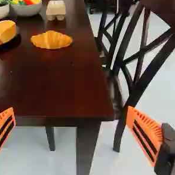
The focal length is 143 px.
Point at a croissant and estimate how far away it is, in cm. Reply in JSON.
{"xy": [52, 40], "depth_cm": 48.2}
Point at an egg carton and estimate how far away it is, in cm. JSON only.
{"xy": [56, 9], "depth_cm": 68.7}
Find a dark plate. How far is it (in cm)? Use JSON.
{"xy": [3, 45], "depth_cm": 50.7}
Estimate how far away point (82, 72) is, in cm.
39.5
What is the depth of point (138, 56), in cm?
68.6
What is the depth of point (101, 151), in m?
0.886
